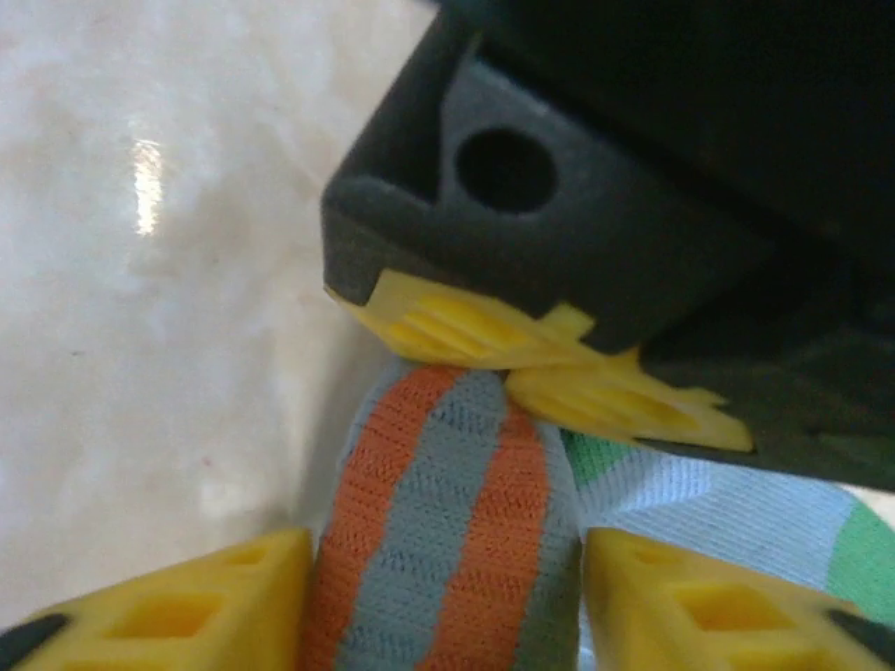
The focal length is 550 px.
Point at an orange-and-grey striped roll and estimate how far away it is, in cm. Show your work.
Pixel: (441, 517)
Edges: (330, 514), (579, 521)
Size in the image = sqrt((579 - 330)^2 + (521 - 514)^2) = 249 px
Real size ≈ 4.1 cm
Distance from the camera = focal length * real size / size in the image = 550 * 4.1 / 249 = 9.1 cm
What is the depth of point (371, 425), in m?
0.091
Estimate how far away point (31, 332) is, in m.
0.086
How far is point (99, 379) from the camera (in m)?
0.090
